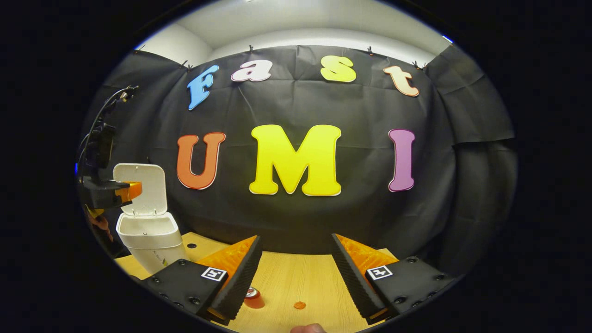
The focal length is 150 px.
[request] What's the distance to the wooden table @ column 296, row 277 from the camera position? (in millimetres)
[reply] ~434mm
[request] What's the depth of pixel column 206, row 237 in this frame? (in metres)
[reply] ~0.623m
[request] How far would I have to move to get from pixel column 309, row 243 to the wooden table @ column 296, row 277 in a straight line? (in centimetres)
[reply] ~19.3cm
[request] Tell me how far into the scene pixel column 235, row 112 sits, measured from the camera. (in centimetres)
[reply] ~60.3cm
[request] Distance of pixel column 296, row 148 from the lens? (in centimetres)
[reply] ~56.8cm
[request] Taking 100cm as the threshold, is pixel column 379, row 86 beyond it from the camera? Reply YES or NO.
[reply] NO
